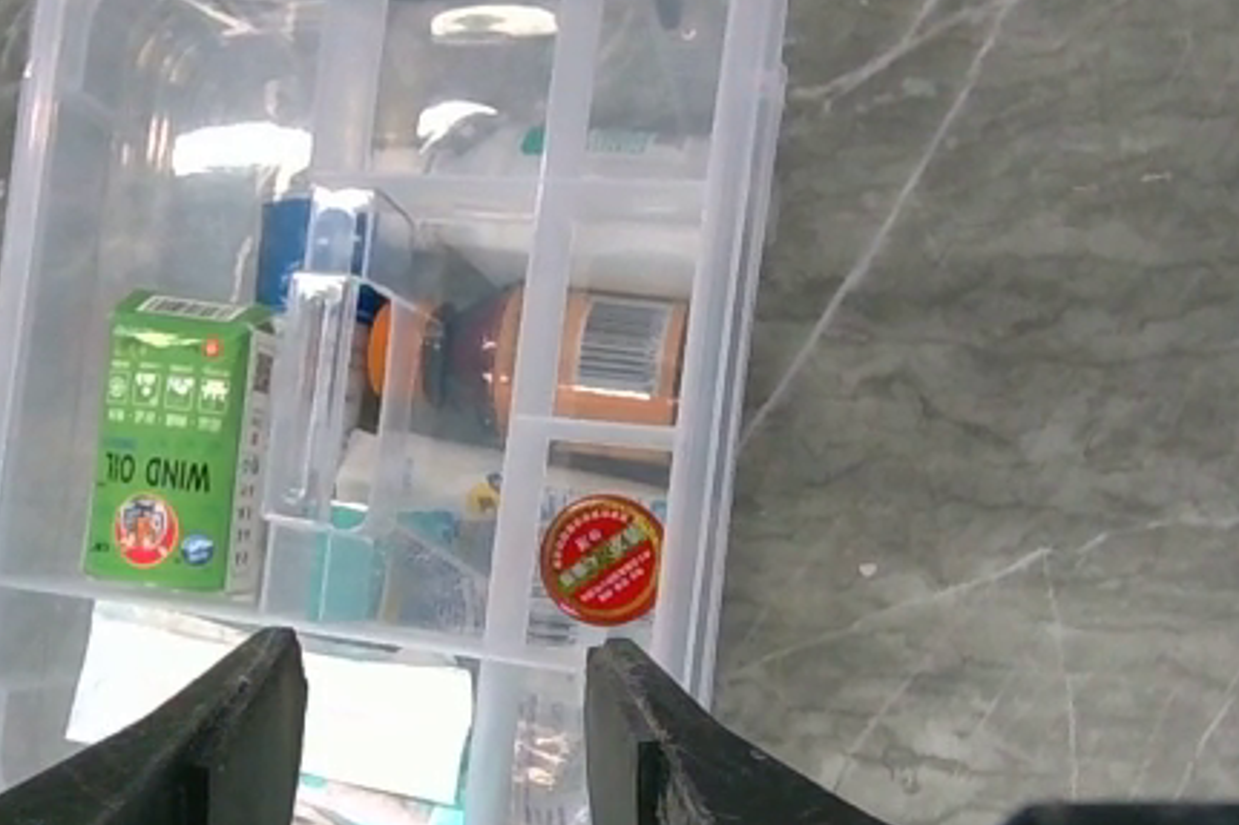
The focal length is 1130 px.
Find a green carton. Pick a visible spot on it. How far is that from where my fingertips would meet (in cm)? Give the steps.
Where the fingertips would meet: at (463, 648), depth ≈ 14.9 cm
Green carton: at (173, 513), depth ≈ 23.3 cm
Forward = object depth − fingertip depth = 23.3 − 14.9 = 8.4 cm
Right of the fingertips ≈ -6.2 cm
Down from the fingertips ≈ -1.8 cm
Total distance = √(forward² + right² + down²) = √(8.4² + (-6.2)² + (-1.8)²) = 10.6 cm
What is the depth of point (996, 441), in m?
0.307
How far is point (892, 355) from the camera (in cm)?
31.5
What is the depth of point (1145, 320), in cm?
29.8
